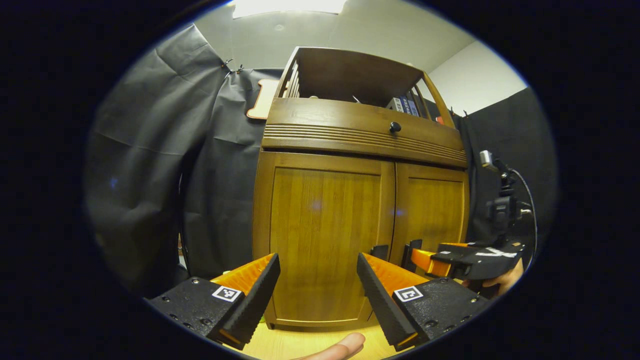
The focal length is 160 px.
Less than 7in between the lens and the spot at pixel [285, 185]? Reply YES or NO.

NO.

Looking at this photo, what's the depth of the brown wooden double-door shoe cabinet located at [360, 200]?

~10.9in.

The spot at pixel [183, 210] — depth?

~16.9in.

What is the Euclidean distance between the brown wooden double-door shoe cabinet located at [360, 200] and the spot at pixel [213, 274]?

~27.9in.

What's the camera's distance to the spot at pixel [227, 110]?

~23.5in.

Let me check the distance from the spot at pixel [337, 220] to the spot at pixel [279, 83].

~15.3in.

